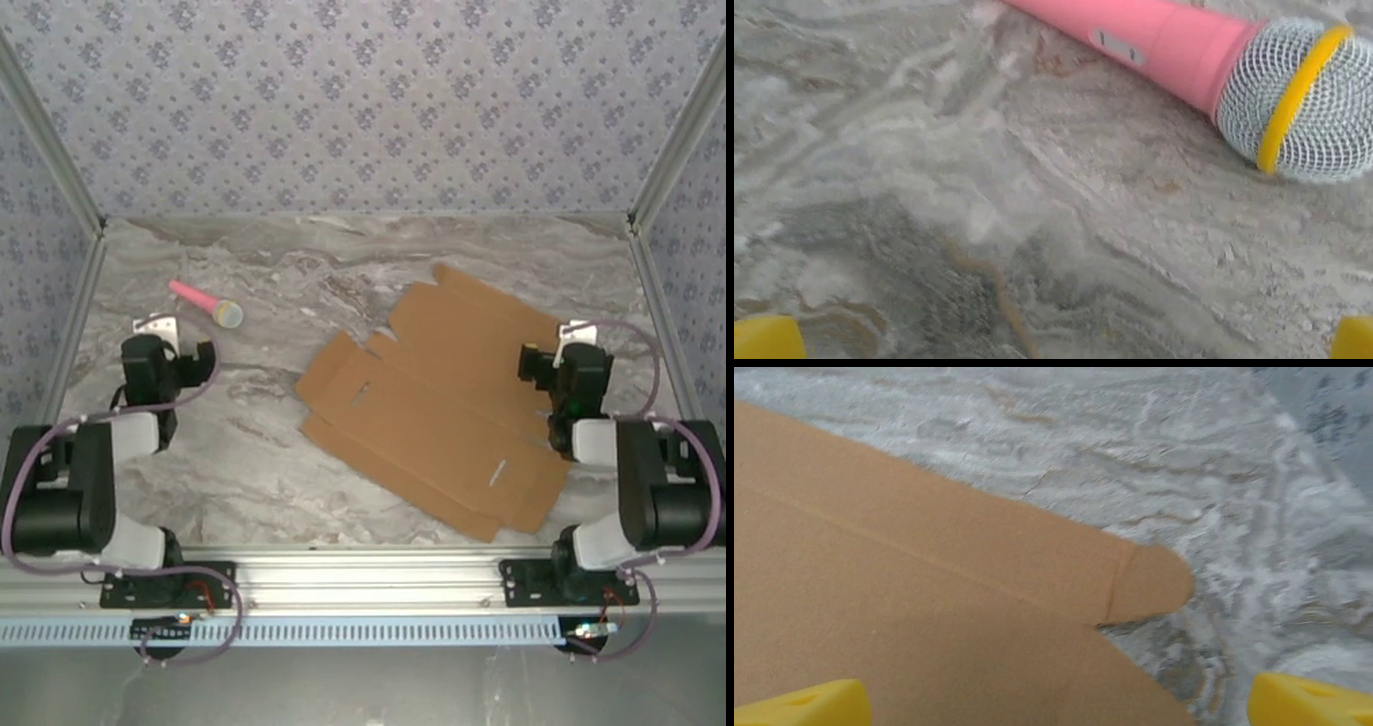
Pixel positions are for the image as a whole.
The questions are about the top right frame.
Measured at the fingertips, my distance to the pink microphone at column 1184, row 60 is 11.7 cm.
